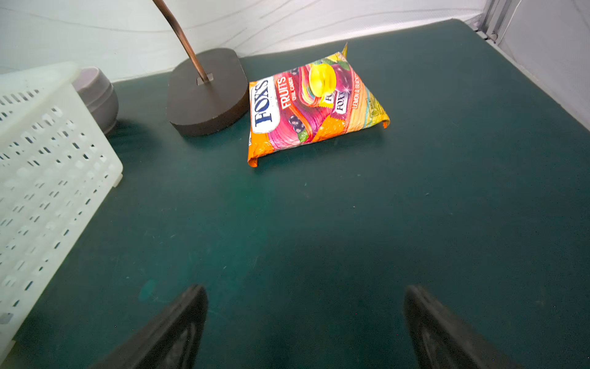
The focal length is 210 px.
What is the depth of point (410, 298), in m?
0.08
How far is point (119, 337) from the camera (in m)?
0.15
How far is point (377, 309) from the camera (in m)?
0.14
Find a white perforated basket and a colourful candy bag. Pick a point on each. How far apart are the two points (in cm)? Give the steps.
White perforated basket: pixel (60, 163), depth ~ 18.7 cm
Colourful candy bag: pixel (314, 103), depth ~ 23.1 cm
Gap across the image ~ 24.3 cm
Depth gap = 23.1 - 18.7 = 4.4 cm
Total distance = sqrt(gap across the image**2 + depth gap**2) = sqrt(24.3**2 + 4.4**2) = 24.7 cm
